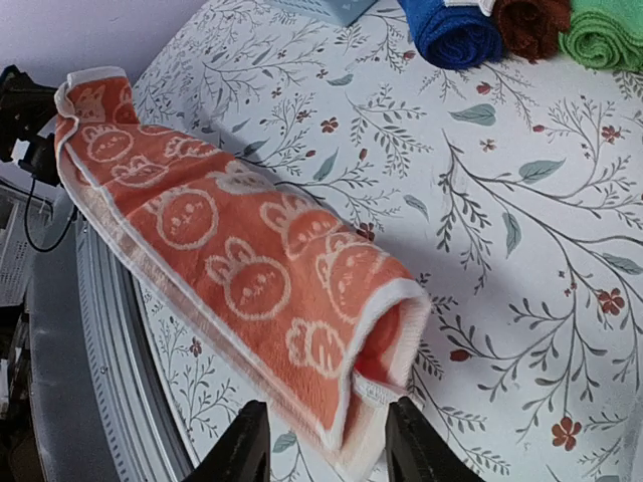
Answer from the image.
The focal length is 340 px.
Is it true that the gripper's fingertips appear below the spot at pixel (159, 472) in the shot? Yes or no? no
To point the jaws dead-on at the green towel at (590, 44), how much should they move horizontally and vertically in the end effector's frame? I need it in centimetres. 17.3 centimetres right, 13.8 centimetres up
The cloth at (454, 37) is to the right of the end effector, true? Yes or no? yes
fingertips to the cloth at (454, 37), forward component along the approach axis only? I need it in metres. ~0.179 metres
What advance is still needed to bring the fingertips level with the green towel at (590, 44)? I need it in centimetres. ~12.7 centimetres
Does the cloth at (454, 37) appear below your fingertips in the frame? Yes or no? no
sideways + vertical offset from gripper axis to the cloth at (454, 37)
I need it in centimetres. 9.2 centimetres right, 13.0 centimetres up
